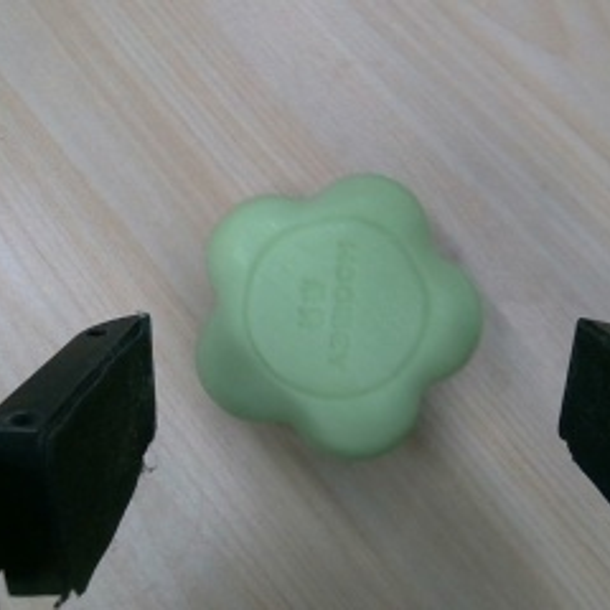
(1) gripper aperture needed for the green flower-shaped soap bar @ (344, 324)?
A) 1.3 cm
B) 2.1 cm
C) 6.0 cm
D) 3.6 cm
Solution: C
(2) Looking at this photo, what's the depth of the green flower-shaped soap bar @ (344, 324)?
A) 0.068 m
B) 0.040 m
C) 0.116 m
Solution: C
